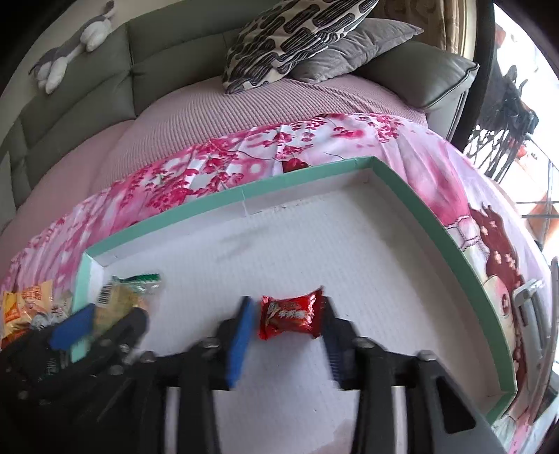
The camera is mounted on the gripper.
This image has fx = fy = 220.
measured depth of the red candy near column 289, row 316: 11 cm
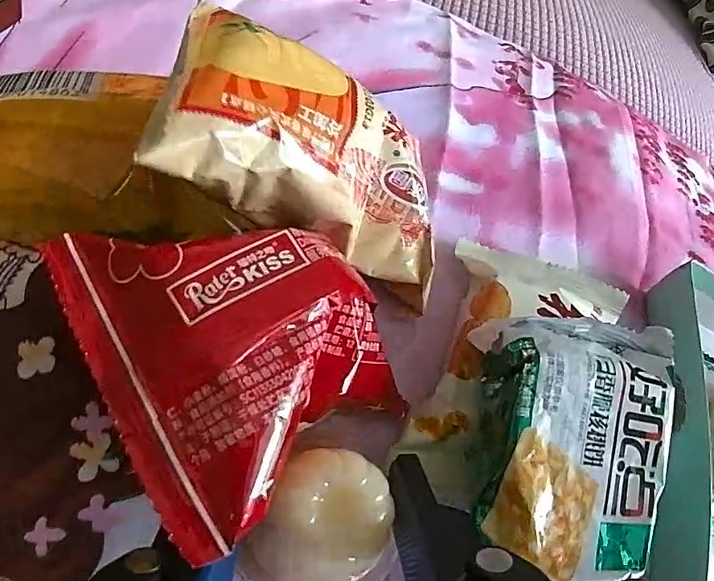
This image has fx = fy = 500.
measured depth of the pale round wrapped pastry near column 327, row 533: 9 cm
